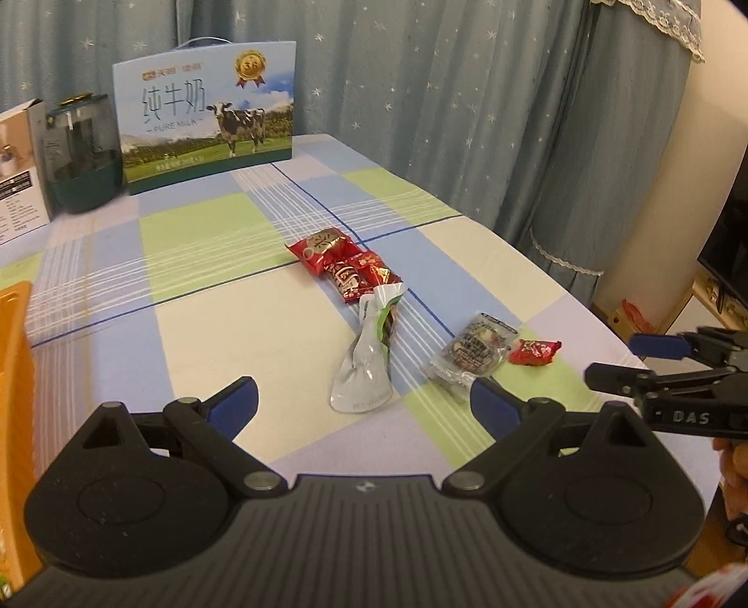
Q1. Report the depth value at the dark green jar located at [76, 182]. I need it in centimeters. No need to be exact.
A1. 34 centimeters

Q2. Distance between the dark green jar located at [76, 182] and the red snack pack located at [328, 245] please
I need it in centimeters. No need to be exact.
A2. 38 centimeters

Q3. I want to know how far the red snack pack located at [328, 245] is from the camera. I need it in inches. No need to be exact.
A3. 13 inches

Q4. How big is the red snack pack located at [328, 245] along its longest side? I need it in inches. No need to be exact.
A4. 2 inches

